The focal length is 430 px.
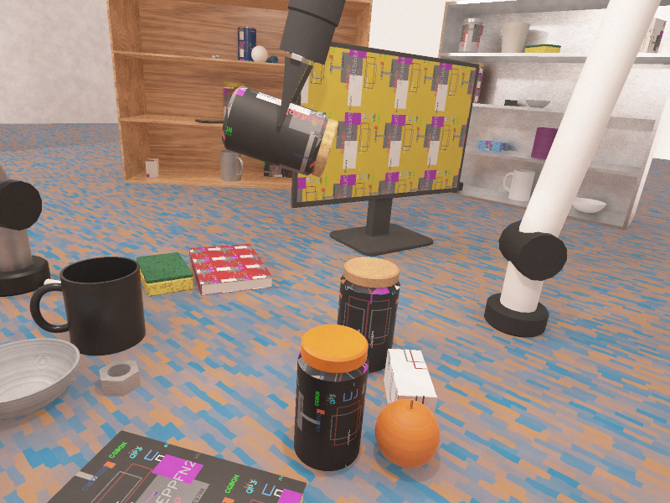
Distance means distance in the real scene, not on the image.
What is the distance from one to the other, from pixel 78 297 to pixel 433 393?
0.43 m

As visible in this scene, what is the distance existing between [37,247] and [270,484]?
0.78 m

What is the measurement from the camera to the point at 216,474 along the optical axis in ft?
1.19

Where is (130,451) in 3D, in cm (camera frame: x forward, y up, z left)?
(38.0, -17.6, 18.1)

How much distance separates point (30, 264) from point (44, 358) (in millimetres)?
281

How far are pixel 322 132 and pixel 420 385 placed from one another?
33.6 cm

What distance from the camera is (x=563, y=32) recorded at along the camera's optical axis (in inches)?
58.32

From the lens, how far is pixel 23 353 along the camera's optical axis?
495mm

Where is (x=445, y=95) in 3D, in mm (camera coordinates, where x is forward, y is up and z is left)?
(1034, 375, -266)

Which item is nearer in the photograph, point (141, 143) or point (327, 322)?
point (327, 322)

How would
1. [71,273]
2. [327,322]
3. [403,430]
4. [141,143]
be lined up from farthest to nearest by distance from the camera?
1. [141,143]
2. [327,322]
3. [71,273]
4. [403,430]

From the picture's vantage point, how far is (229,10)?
1.58 meters

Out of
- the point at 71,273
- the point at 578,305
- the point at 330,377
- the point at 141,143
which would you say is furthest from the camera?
the point at 141,143

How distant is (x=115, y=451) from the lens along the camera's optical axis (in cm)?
37.9

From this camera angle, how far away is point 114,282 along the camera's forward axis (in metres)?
0.53

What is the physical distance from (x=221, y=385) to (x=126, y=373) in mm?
111

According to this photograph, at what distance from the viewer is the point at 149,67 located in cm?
161.9

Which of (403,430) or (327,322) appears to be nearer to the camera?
(403,430)

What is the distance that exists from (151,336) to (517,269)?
0.54 meters

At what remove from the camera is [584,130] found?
22.62 inches

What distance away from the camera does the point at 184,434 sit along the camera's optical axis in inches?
17.08

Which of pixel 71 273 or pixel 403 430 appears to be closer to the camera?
pixel 403 430

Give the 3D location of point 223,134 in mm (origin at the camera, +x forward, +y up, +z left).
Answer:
(568, 154, 148)
